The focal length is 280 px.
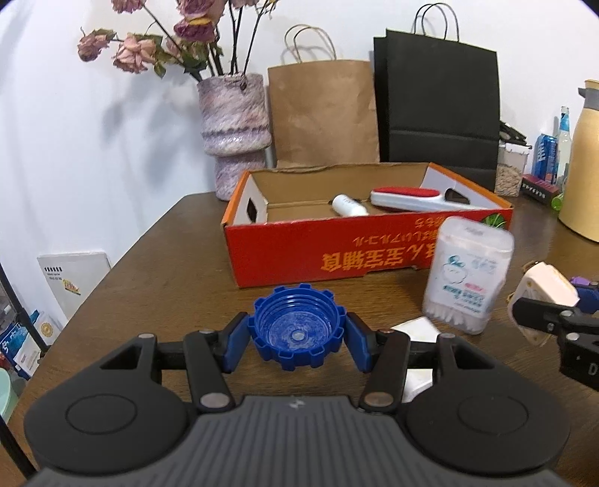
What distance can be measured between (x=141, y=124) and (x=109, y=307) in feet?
1.626

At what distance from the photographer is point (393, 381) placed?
0.067 m

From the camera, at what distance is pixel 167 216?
0.487m

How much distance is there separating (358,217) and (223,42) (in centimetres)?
51.4

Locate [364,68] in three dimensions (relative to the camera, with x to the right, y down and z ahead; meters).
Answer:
(0.128, -0.348, 0.445)

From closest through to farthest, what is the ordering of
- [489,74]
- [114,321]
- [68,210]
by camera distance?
[114,321], [489,74], [68,210]

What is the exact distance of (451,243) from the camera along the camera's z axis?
0.184m

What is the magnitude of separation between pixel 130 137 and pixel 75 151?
0.214m

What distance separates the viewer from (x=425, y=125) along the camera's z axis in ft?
1.451

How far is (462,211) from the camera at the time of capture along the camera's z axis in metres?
0.251

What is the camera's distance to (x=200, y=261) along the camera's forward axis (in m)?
0.332

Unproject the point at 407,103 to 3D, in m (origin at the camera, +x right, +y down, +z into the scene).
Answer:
(0.198, -0.264, 0.427)

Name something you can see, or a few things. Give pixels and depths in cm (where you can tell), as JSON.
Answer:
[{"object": "blue toothed bottle cap", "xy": [297, 330], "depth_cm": 14.8}, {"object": "black bag", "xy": [440, 102], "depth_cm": 41.9}, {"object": "cream jug", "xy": [583, 160]}, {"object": "clear cotton-swab box", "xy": [465, 275]}, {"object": "white tube", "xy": [350, 205], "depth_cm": 38.8}, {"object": "brown table", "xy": [157, 270], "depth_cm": 32.1}]

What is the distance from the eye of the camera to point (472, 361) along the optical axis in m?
0.076

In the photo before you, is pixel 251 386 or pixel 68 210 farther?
pixel 68 210

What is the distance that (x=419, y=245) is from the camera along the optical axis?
267mm

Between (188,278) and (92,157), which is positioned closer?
(188,278)

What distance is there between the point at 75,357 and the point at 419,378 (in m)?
0.288
